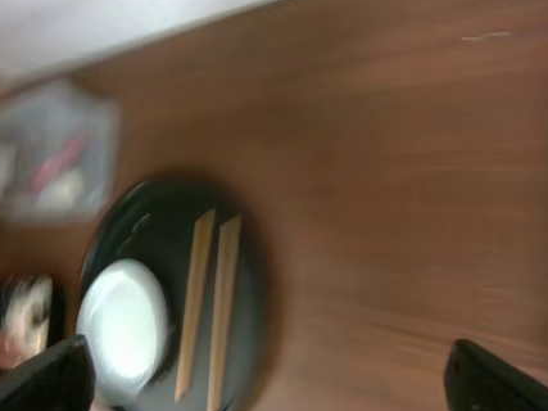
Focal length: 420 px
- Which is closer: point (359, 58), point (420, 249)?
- Point (420, 249)
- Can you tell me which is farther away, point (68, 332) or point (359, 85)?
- Point (68, 332)
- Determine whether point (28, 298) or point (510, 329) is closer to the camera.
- Point (510, 329)
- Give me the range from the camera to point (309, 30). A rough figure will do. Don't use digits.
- Fifty-three centimetres
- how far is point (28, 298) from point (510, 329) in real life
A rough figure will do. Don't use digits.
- Seventy-seven centimetres
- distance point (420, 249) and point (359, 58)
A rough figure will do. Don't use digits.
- Twenty-three centimetres
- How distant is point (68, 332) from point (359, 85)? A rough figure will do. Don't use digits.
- Sixty-two centimetres
